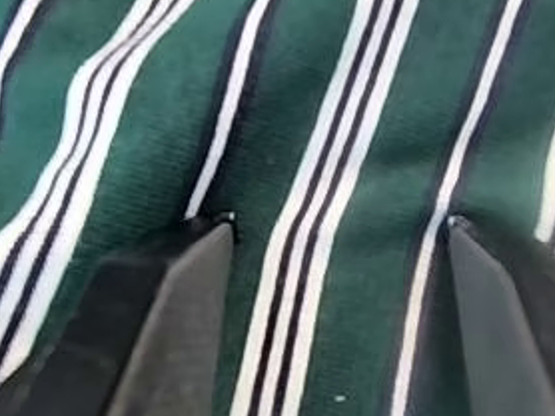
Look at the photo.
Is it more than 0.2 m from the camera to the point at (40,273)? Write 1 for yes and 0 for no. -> 0
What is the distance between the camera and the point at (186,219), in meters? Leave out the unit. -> 0.10
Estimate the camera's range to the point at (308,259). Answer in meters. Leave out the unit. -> 0.10
